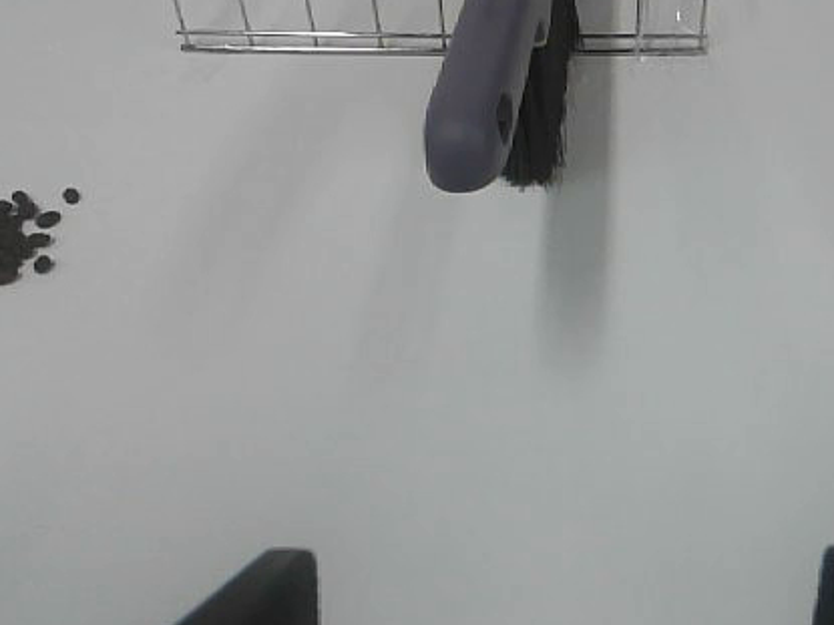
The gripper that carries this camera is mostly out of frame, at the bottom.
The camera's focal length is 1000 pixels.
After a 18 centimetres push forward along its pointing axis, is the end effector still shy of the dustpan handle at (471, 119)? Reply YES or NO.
YES
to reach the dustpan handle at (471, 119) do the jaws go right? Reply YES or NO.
NO
